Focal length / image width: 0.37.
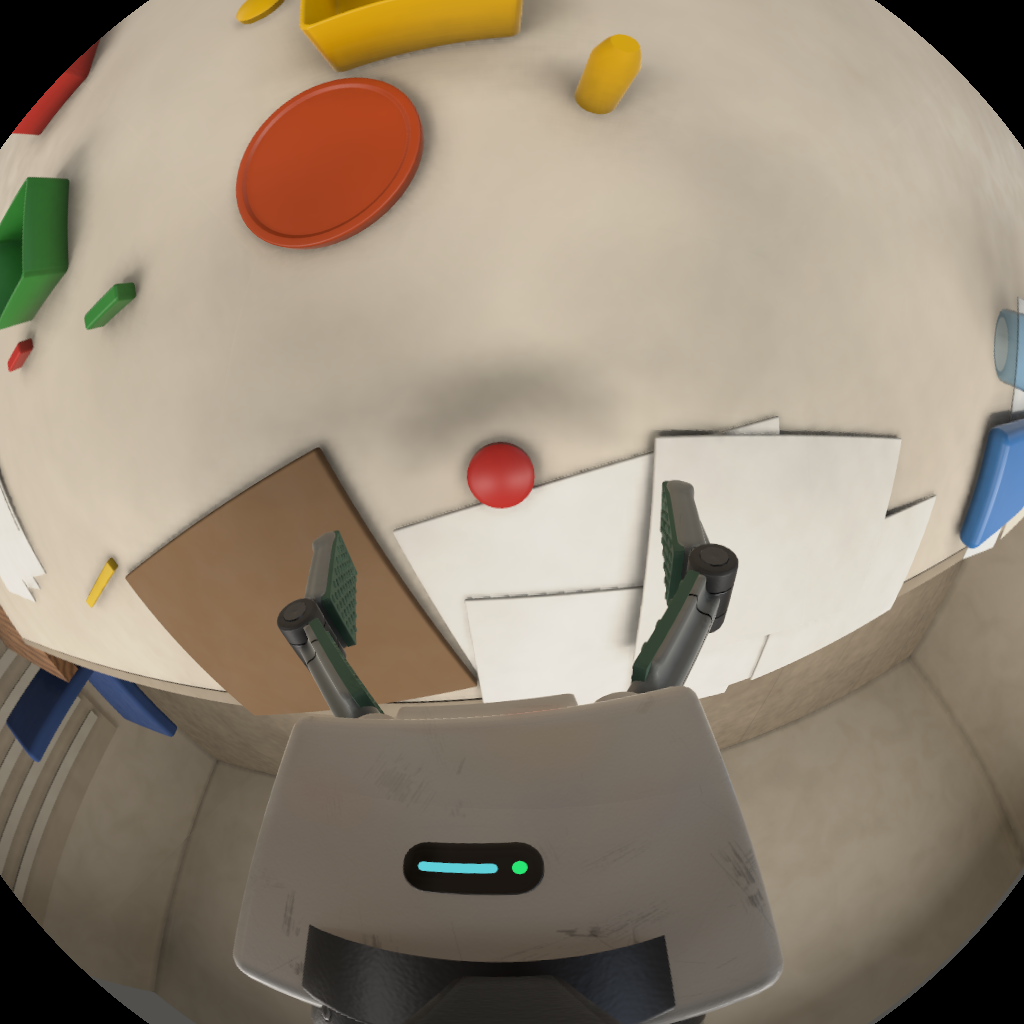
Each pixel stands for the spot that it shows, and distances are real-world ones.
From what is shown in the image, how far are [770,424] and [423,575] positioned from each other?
239mm

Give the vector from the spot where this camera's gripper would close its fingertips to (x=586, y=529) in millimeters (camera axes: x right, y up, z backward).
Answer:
(49, -3, -64)

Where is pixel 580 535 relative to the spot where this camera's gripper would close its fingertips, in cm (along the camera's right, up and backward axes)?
(4.6, -0.7, -6.6)

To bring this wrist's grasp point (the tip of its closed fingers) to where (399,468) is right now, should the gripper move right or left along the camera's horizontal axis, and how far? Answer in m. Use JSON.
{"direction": "left", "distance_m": 0.057}

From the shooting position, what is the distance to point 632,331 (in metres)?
0.170

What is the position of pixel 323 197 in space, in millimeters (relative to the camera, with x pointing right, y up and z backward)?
(-91, 152, -122)

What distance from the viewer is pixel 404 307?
16.1 centimetres

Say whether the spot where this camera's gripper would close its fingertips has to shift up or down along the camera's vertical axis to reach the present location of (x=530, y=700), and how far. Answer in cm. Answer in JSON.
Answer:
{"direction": "down", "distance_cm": 2.7}

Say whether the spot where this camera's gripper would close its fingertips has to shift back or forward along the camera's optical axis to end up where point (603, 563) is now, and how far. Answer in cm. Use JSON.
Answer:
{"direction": "forward", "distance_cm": 7.7}

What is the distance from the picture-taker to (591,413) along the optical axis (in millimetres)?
191

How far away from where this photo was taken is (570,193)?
0.441 ft

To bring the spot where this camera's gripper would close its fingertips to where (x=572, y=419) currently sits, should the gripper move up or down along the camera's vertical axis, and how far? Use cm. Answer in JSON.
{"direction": "up", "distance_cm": 5.6}

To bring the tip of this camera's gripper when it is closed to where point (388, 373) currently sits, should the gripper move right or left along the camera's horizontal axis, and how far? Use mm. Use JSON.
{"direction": "left", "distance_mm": 58}

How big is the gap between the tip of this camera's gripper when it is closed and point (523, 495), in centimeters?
4.8

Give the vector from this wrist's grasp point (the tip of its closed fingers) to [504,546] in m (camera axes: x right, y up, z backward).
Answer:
(0.001, -0.013, -0.068)

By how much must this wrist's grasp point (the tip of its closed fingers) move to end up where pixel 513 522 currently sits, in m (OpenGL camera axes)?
(0.006, 0.002, -0.060)

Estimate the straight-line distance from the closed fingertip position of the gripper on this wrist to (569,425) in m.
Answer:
0.073

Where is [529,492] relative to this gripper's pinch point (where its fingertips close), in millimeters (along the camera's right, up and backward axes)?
(15, 18, -44)

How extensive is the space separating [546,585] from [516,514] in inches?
2.24

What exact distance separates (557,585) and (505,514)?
0.208ft
